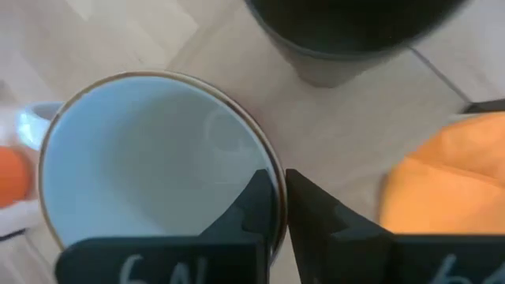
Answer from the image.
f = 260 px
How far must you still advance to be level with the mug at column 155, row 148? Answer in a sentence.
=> In the pointing direction, the distance still to close between the jaws and the mug at column 155, row 148 is 25 millimetres.
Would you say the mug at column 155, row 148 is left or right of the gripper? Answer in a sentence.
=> To line up with the mug at column 155, row 148, the gripper must shift left.
